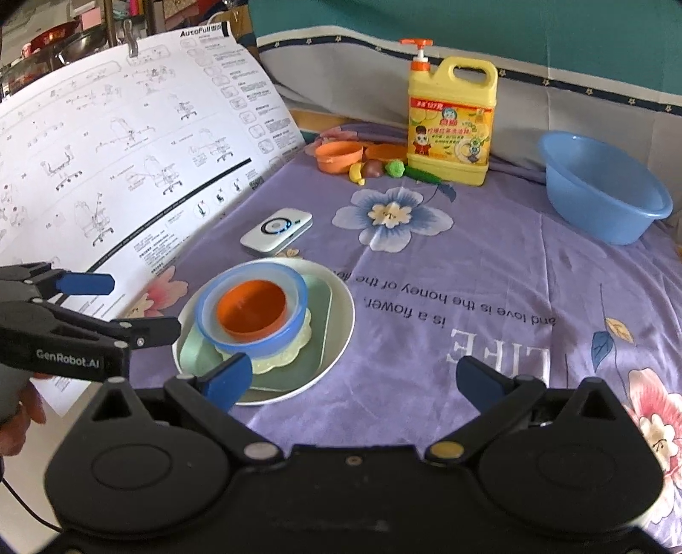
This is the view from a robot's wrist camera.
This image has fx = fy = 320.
Query: In the real world, how wide is the orange bowl at column 252, row 311 (centimeters)? Answer in JSON.
Result: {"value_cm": 6.4}
Query: Now determine: the blue bowl at column 256, row 341 or the green square plate at column 320, row 324, which is farther from the camera? Answer in JSON.
Result: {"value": "green square plate"}
Query: Okay, the white round plate at column 337, row 337 versus the yellow detergent jug: which one's closer to the camera? Answer in JSON.
Result: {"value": "white round plate"}
